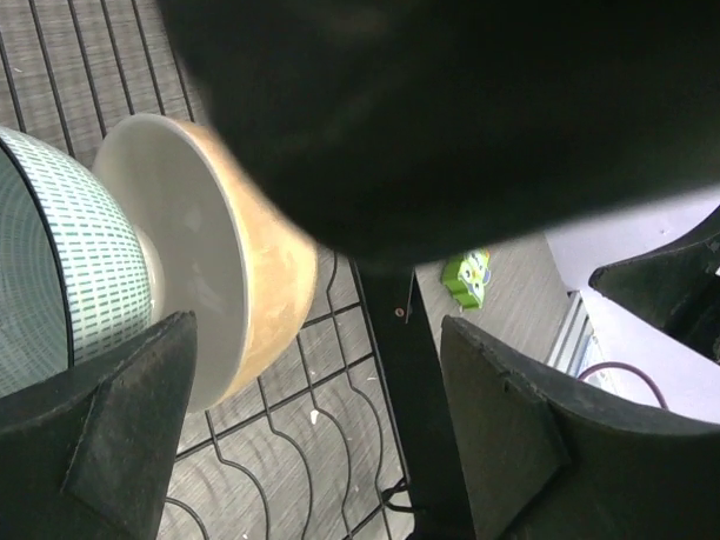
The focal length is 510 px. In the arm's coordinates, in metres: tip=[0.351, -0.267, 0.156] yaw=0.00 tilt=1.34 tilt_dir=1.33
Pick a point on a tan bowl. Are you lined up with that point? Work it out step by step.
Tan bowl: at (268, 281)
Where the gripper would land, going straight down: (258, 335)
Offset right in the picture ≈ -0.001 m
Offset up in the picture ≈ 0.017 m
Picture right, in the arm's axes = (cos(yaw), sin(yaw)) = (cos(0.00), sin(0.00)) = (1.000, 0.000)
Picture up, in the arm's axes = (-sin(yaw), cos(yaw)) = (0.000, 1.000)
Move = offset right · picture right + offset up · picture up = -0.001 · (1.000, 0.000) + 0.017 · (0.000, 1.000) = (-0.001, 0.017) m
Goal = tip + move = (0.351, -0.267) + (-0.001, 0.017) = (0.350, -0.250) m
Length of the move = √((-0.001)² + 0.017²) = 0.017 m
Lined up (within 0.02 m)? 0.017 < 0.02, so yes
